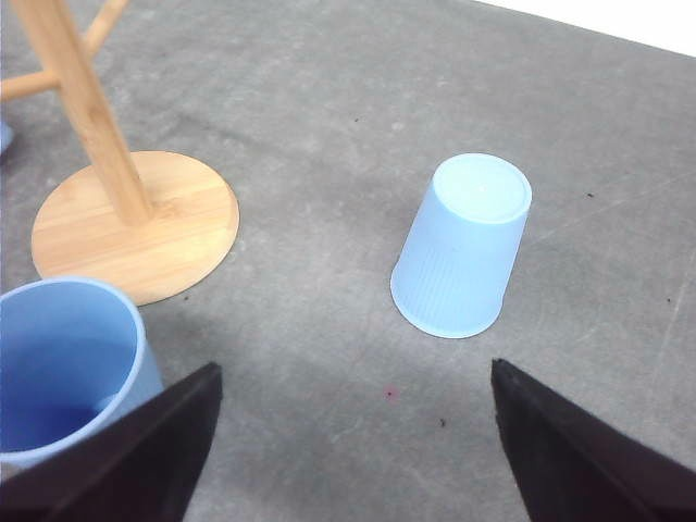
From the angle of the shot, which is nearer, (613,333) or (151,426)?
(151,426)

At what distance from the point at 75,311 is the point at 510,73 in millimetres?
482

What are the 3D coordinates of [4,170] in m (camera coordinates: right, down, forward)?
(-0.298, -0.076, 0.417)

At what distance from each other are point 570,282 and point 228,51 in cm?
41.6

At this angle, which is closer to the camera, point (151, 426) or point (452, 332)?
point (151, 426)

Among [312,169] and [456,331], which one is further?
[312,169]

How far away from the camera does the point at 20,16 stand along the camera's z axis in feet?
0.783

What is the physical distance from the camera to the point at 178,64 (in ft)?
1.689

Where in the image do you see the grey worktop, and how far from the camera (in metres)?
(325, 98), 0.495 metres

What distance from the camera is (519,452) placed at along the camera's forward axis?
10.9cm

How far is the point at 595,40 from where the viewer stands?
23.16 inches

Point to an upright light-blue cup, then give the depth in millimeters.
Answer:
[65, 364], 264 millimeters

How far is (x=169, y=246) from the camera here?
14.25 inches

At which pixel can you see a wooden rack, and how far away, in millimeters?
(87, 121), 287 millimeters

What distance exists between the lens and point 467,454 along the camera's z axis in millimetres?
298

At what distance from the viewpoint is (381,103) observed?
495mm

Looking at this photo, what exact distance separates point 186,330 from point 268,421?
0.087 m

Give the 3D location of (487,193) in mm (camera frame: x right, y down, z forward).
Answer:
(74, -38, 279)

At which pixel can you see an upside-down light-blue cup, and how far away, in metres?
(463, 247), 0.281 metres

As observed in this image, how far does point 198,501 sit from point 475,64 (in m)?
0.493

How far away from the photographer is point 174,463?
0.098 m
